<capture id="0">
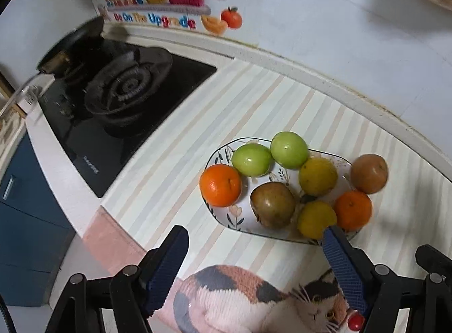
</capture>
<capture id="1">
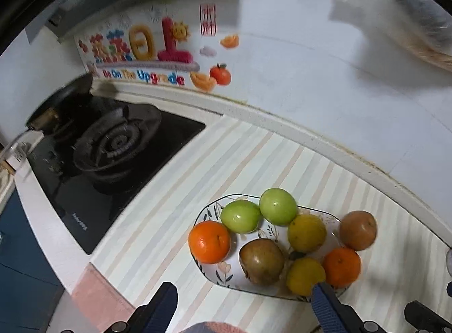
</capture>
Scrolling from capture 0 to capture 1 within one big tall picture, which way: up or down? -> up
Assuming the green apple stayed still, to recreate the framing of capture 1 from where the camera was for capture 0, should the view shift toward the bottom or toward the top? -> toward the top
